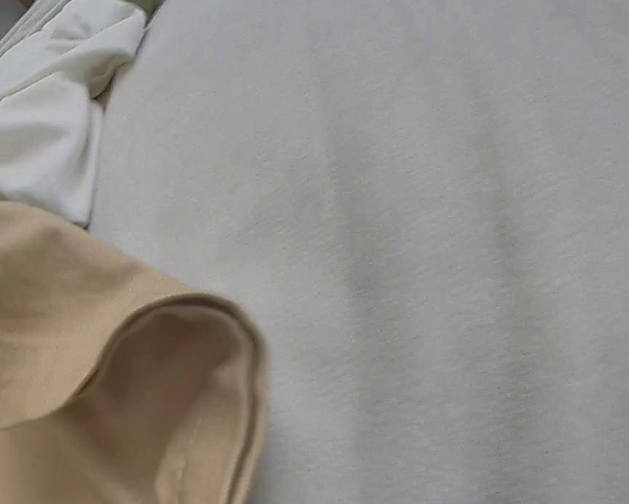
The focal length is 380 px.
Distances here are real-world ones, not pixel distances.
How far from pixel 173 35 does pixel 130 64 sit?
31mm

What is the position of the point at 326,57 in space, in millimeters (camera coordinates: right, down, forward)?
(8, -75, 145)

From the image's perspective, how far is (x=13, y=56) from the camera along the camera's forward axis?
0.189 metres

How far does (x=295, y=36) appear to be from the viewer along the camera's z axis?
160 mm

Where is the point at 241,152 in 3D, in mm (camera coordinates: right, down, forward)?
(-24, -35, 132)

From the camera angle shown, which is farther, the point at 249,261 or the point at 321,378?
the point at 249,261

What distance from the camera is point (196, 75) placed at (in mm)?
171

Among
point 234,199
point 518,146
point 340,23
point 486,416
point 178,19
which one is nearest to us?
point 486,416

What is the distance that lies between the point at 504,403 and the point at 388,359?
0.086ft

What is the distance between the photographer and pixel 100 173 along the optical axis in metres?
0.158

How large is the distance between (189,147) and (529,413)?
0.138 meters

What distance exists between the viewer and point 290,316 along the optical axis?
9.5 cm

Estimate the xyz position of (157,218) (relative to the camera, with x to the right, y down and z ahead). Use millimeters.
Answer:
(-56, -14, 130)

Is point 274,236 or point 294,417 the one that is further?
point 274,236

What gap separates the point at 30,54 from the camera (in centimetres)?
18.2

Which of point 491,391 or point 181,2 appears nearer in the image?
point 491,391

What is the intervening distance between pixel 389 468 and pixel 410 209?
2.44 inches

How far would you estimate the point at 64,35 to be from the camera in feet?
0.631

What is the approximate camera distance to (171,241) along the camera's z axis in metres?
0.122

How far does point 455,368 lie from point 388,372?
0.014 m

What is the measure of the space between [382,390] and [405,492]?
22 mm

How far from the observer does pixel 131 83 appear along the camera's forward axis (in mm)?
191

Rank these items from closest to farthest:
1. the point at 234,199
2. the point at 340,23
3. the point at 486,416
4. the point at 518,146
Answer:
the point at 486,416, the point at 518,146, the point at 234,199, the point at 340,23
